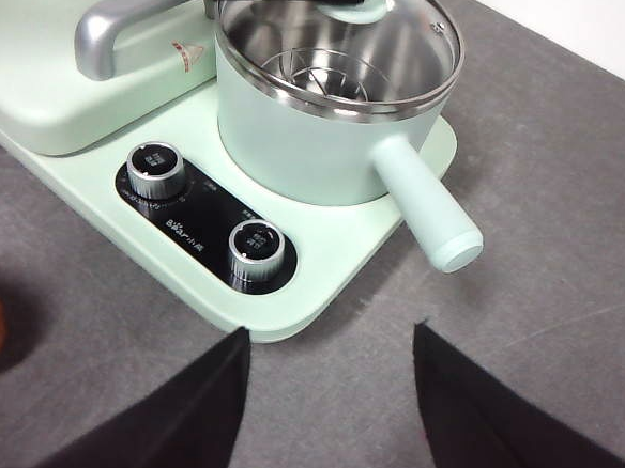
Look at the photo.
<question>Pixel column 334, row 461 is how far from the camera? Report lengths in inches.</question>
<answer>11.6in.</answer>
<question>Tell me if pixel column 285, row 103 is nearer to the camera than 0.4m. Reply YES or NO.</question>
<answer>YES.</answer>
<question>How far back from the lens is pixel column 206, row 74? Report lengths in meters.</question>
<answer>0.370m.</answer>
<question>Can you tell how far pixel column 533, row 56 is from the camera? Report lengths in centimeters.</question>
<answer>58.5cm.</answer>
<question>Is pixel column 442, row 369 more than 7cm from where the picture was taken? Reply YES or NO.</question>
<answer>YES.</answer>
